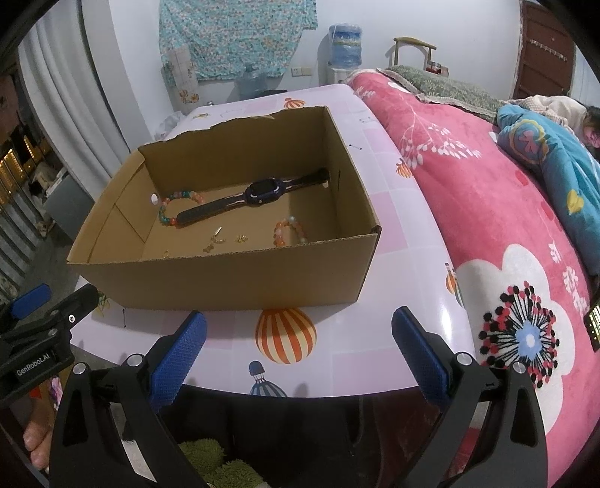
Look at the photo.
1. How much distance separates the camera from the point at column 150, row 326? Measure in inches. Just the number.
8.9
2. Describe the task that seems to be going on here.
The gripper seems to be used for picking up or sorting jewelry and a watch in a cardboard box.
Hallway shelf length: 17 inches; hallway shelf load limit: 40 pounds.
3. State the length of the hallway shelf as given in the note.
The hallway shelf is 17 inches long.
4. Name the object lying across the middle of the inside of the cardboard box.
It is a dark wristwatch with its strap laid open.
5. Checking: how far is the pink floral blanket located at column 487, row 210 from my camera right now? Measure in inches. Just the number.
9.0
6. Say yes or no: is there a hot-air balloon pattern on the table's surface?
Yes, the table's surface has hot-air balloons printed on it.
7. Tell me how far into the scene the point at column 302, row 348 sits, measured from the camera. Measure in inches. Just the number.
8.1
